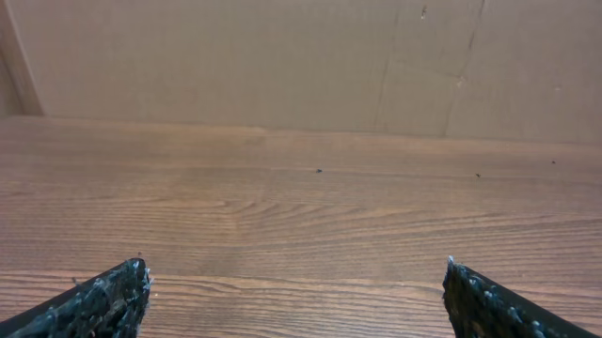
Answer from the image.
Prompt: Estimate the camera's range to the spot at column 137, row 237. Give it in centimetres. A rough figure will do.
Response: Around 34cm.

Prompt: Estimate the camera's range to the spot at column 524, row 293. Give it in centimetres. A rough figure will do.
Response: 30cm or so.

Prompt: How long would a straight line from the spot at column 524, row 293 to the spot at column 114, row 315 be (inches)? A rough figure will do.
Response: Best guess: 14in.

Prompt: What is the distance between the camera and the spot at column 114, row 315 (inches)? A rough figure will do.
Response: 3in or so.

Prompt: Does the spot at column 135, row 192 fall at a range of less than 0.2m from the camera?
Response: nope

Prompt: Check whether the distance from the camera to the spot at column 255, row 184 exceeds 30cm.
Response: yep

